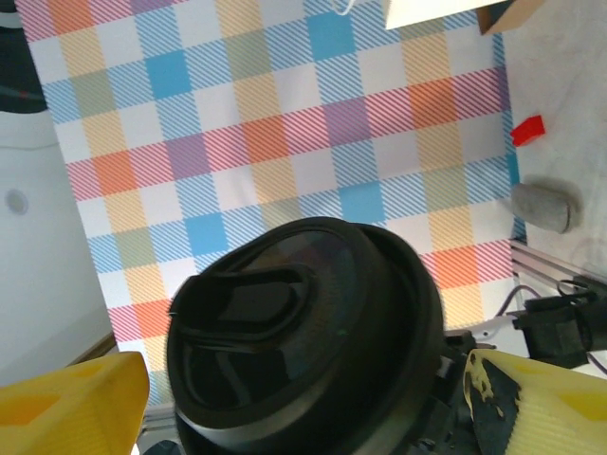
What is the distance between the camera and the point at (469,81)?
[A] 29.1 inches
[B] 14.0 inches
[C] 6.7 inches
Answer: [A] 29.1 inches
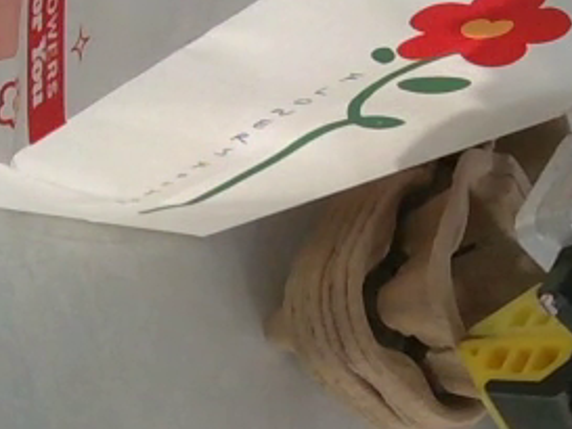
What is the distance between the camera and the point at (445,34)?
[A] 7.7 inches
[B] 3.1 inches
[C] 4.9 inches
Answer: [A] 7.7 inches
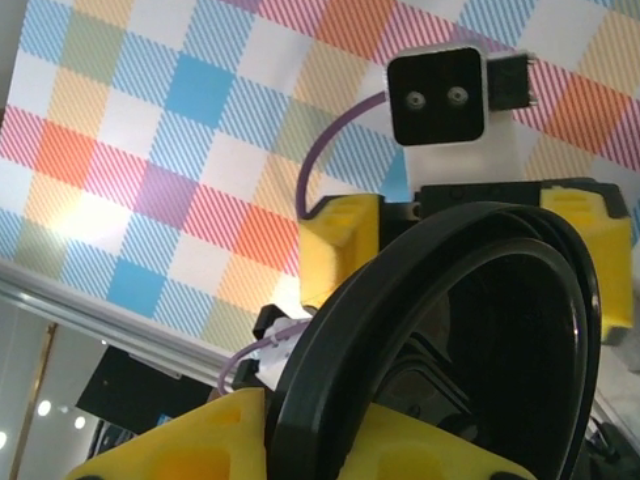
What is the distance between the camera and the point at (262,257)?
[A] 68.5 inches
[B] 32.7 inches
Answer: [B] 32.7 inches
